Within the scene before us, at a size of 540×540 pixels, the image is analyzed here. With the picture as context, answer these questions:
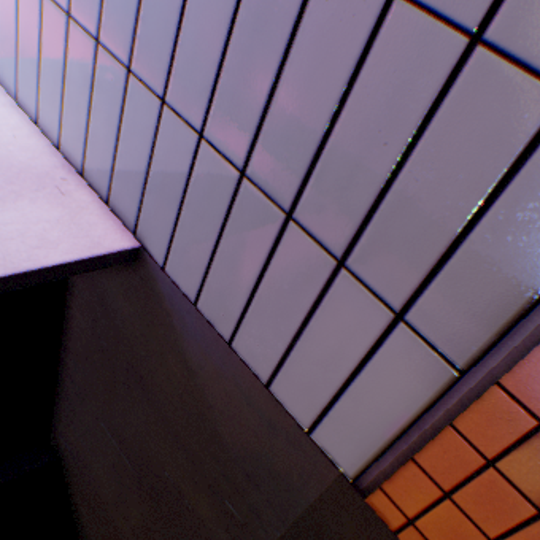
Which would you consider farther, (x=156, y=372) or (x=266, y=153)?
(x=156, y=372)

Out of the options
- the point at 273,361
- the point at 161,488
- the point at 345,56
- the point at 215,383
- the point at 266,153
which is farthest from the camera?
the point at 161,488

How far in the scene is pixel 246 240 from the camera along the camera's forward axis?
214 cm

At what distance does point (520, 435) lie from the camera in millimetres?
1515

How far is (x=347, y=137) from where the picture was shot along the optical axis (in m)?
1.74

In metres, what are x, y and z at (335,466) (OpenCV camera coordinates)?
(0.27, 0.82, 2.04)

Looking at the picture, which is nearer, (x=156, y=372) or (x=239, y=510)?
(x=239, y=510)

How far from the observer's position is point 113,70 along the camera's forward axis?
2.54 m

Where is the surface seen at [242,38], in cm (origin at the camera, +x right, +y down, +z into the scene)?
(-11, -79, 196)

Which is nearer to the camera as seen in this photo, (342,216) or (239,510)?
(342,216)

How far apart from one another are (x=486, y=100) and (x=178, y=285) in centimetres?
156

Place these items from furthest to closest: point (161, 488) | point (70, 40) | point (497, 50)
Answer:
point (161, 488) → point (70, 40) → point (497, 50)

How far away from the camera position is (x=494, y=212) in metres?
1.47

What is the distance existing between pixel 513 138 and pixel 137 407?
2568 millimetres

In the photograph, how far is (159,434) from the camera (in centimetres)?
302

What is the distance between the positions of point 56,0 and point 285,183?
1.73 metres

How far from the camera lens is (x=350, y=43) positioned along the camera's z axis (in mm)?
1683

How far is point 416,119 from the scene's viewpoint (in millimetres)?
1580

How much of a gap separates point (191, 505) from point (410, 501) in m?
1.63

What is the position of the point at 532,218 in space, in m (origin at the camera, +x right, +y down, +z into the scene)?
(0.66, -0.11, 1.41)

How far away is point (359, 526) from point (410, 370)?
30.7 inches

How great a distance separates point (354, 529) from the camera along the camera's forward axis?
2.03 m

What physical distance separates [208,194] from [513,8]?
123 centimetres
